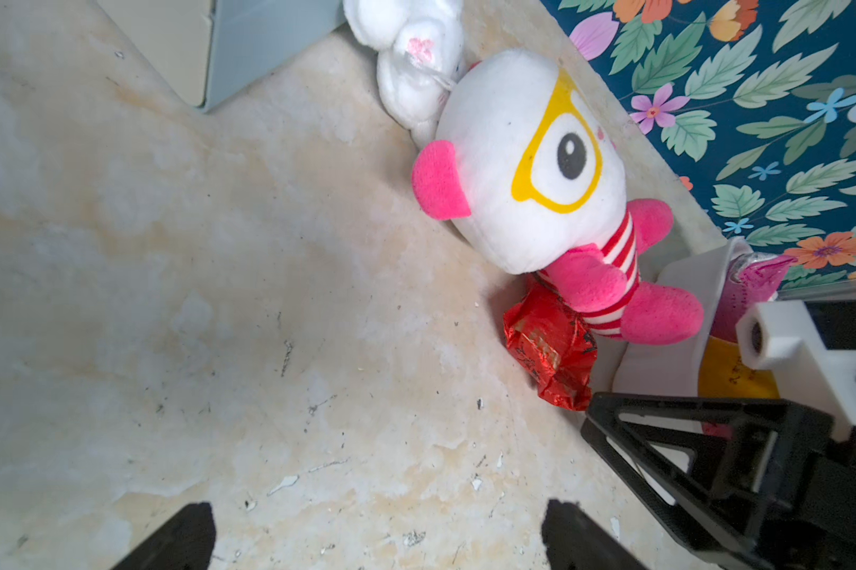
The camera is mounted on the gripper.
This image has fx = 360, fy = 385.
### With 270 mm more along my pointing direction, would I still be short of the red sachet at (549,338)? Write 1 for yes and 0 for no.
0

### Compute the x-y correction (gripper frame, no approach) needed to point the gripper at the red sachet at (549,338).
Right: 10.4 cm, down: 2.5 cm

